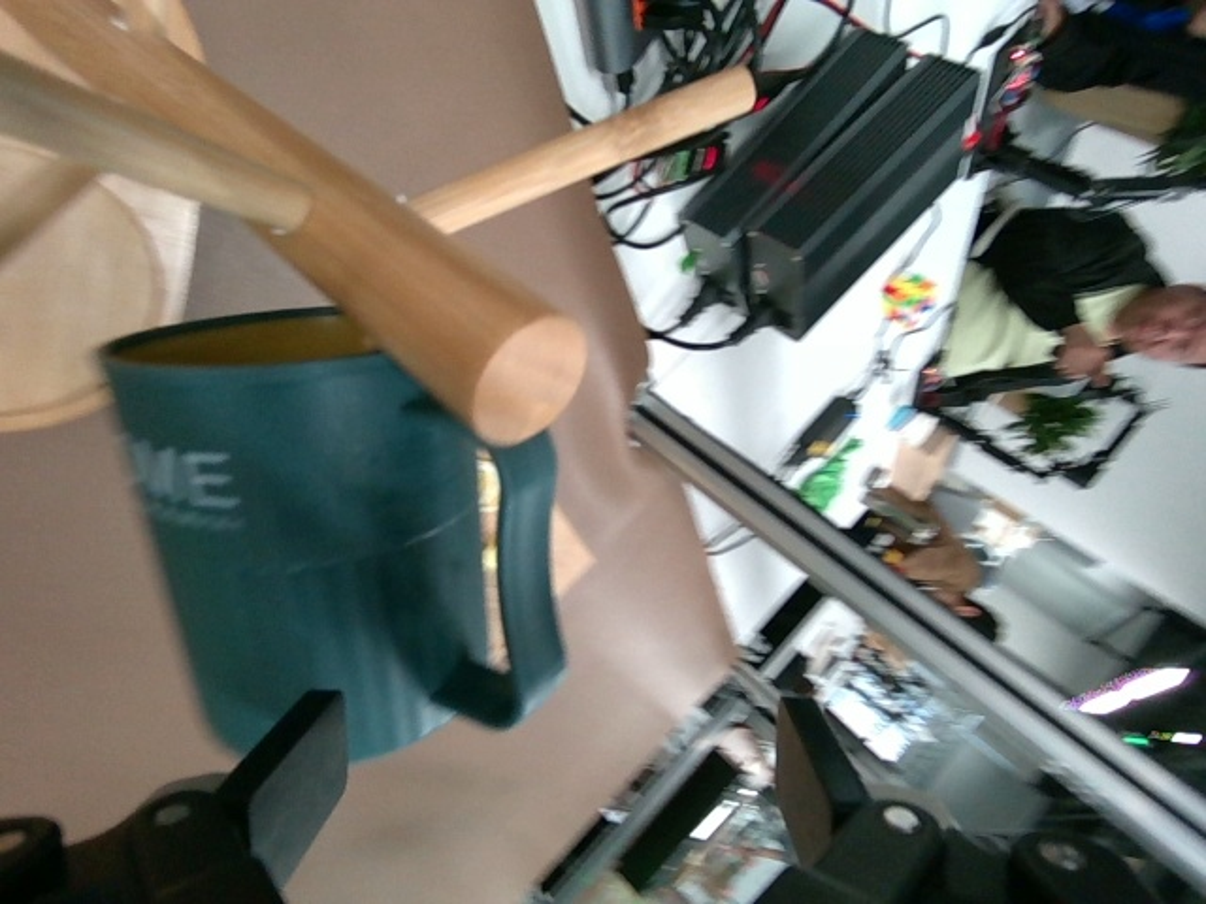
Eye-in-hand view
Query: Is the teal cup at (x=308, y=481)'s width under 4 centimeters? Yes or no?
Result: no
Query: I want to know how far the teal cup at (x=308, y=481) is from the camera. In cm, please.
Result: 14.2
